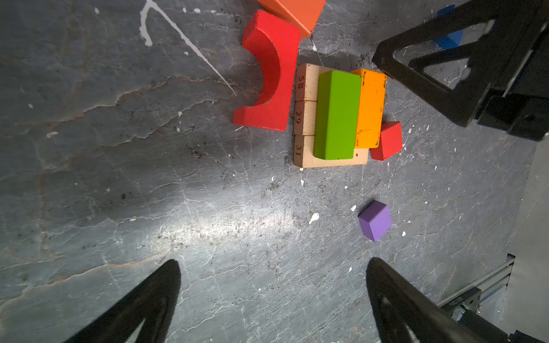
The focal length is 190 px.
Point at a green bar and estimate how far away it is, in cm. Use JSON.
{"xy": [338, 83], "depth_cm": 13.8}
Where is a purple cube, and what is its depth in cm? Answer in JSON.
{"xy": [374, 219], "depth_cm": 20.4}
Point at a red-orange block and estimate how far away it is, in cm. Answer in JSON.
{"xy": [271, 37], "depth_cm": 11.2}
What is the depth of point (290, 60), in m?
0.119
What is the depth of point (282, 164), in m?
0.163
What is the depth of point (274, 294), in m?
0.182
